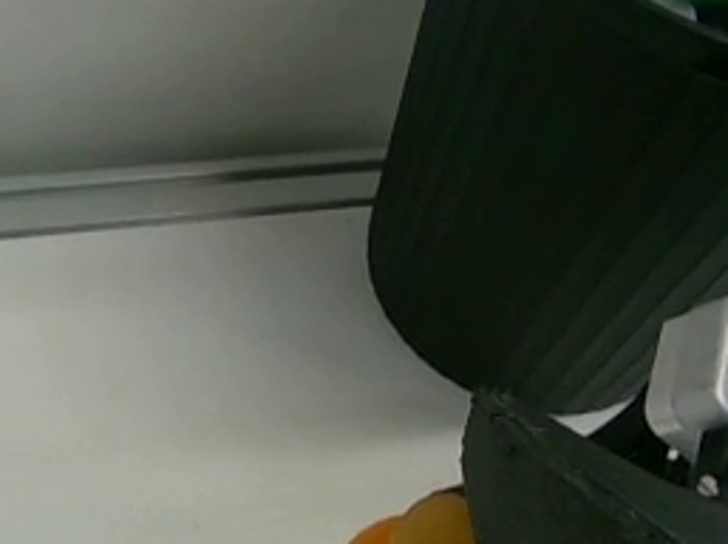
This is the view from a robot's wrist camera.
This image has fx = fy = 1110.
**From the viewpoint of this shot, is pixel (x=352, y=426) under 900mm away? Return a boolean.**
true

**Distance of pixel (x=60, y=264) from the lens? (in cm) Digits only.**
59.1

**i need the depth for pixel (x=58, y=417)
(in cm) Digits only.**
53.6

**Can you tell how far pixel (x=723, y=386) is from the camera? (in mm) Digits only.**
305

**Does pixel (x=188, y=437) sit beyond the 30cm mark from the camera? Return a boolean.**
true

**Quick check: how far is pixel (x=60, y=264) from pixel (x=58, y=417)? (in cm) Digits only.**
9.5

